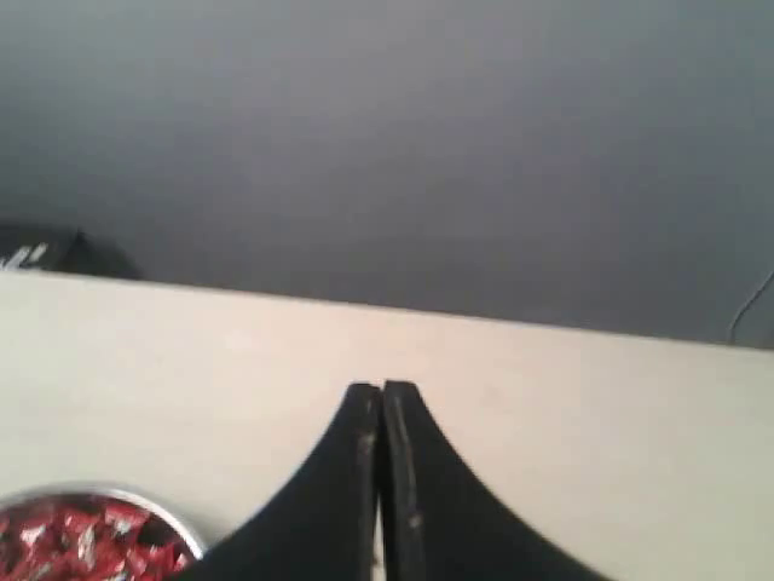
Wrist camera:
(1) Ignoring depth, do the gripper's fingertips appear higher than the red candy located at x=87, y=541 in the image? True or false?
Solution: true
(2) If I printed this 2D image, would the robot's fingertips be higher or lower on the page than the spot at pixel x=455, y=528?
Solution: higher
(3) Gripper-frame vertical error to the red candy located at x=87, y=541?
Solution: 23.7 centimetres down
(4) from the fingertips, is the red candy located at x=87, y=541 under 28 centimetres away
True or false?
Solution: false
